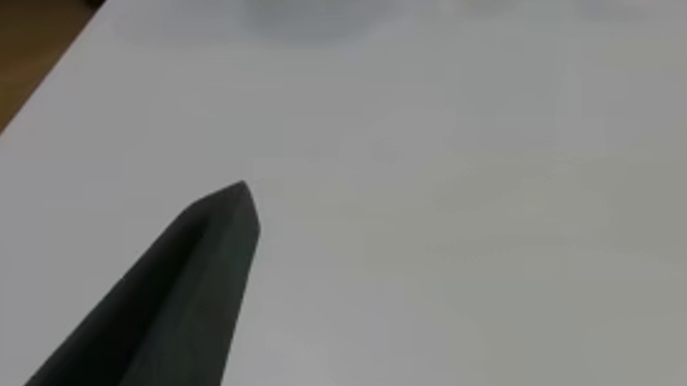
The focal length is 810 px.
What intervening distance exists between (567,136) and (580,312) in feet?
0.36

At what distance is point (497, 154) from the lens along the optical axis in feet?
1.20

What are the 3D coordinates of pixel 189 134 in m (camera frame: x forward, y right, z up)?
(0.406, -0.069, 0.027)

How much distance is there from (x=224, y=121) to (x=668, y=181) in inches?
8.31

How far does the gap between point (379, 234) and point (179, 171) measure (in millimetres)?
103

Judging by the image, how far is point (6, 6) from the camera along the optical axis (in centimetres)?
224.2

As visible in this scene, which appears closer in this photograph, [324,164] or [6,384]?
[6,384]

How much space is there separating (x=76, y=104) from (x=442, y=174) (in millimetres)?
193

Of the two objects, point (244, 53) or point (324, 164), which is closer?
point (324, 164)

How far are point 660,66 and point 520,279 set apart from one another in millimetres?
172

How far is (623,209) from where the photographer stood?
0.32 meters

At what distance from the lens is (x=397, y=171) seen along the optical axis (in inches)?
14.33

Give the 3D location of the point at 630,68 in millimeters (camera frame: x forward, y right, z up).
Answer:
(405, 149, 65)

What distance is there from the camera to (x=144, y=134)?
0.41m

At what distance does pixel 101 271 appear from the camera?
1.117 feet

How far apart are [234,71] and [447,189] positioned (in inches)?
5.92

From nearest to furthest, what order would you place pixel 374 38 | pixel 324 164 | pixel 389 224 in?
1. pixel 389 224
2. pixel 324 164
3. pixel 374 38

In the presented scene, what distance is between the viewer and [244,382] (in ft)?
0.94

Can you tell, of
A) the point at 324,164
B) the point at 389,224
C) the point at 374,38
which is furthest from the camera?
the point at 374,38

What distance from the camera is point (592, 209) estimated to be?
32.7cm

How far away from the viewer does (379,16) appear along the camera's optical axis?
1.561ft

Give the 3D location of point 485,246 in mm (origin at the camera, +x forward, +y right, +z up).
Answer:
(319, 57, -21)

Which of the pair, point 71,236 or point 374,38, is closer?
point 71,236
